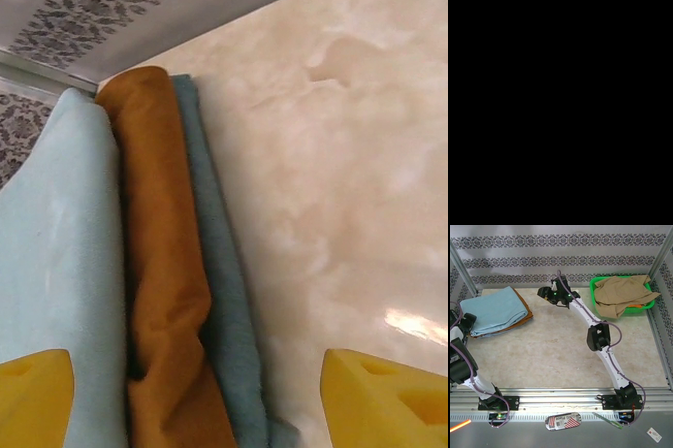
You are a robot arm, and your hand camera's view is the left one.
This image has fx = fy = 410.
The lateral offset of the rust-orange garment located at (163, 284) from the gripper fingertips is 0.016 m left.
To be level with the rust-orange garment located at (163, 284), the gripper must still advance 0.111 m.
